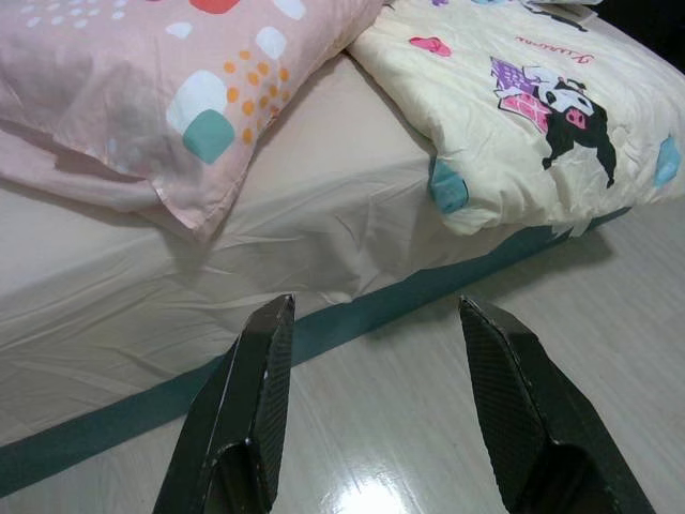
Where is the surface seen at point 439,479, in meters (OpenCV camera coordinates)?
(0.179, 0.402, 0.765)

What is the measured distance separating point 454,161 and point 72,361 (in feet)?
1.710

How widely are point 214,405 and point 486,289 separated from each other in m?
0.989

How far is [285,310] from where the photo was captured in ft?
0.342

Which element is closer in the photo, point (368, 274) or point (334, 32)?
point (334, 32)

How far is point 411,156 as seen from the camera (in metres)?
0.572

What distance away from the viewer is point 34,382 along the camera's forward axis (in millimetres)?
509

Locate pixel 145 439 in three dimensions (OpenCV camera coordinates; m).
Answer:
(-0.348, 0.336, 0.778)

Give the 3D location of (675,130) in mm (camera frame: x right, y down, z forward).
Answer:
(586, -213, 746)

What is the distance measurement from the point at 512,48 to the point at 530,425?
32.83 inches

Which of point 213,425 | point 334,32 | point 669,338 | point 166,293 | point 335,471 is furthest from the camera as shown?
point 669,338

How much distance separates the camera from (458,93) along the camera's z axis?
59.7 centimetres

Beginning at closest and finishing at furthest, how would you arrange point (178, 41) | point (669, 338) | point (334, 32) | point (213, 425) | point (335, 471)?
point (213, 425) < point (178, 41) < point (334, 32) < point (335, 471) < point (669, 338)

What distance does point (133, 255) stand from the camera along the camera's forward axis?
0.463 metres

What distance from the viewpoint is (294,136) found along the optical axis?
55.7 centimetres

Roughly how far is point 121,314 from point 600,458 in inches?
20.34

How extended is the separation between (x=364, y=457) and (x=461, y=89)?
0.637 metres

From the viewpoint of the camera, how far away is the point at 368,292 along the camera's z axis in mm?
714

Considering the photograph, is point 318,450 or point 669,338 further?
point 669,338

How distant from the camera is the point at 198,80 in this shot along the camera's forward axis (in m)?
0.430

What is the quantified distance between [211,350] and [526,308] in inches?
27.58

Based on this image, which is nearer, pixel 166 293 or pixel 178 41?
pixel 178 41

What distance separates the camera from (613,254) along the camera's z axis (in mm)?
1068
